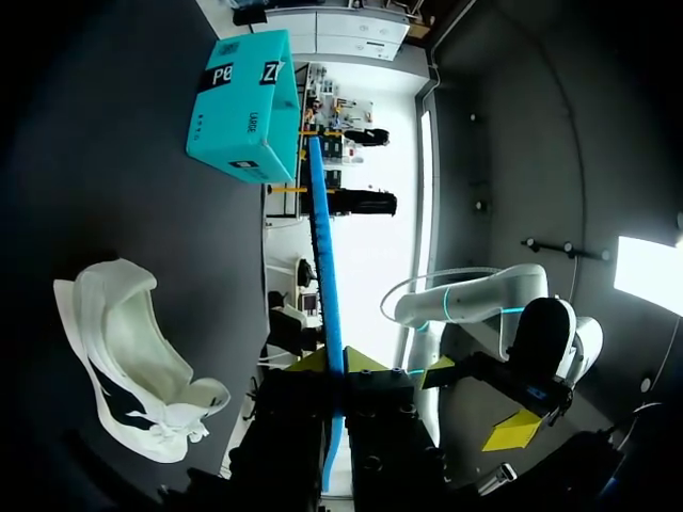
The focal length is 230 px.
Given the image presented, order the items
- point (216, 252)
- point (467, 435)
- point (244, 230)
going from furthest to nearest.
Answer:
point (467, 435) → point (244, 230) → point (216, 252)

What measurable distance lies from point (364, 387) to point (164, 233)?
0.359 meters

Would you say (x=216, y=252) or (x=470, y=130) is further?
(x=470, y=130)

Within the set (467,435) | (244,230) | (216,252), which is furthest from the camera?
(467,435)

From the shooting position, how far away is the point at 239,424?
210.7cm

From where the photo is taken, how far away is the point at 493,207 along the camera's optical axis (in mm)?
2525

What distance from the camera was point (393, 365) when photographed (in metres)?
3.754

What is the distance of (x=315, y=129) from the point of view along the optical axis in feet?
8.400

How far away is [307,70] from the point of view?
2.295 metres

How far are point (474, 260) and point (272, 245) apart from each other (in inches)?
118.77

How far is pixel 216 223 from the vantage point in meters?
0.471

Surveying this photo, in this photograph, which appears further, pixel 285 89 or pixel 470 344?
pixel 470 344

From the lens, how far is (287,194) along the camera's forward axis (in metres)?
2.980

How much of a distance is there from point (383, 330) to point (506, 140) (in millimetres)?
3476

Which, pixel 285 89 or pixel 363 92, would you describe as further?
pixel 363 92

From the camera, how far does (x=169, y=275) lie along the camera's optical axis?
291mm

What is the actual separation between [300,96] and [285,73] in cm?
307.2

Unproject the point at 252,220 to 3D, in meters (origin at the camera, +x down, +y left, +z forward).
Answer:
(-0.150, 0.313, 0.762)

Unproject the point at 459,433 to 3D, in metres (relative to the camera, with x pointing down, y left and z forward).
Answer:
(2.884, -2.017, 2.546)

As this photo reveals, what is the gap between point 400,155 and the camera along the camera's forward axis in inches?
123.68

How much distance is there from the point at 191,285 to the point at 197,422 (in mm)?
267

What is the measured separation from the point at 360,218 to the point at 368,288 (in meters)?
1.071

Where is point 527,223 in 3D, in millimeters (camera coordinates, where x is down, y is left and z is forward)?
(-444, -2178, 1901)
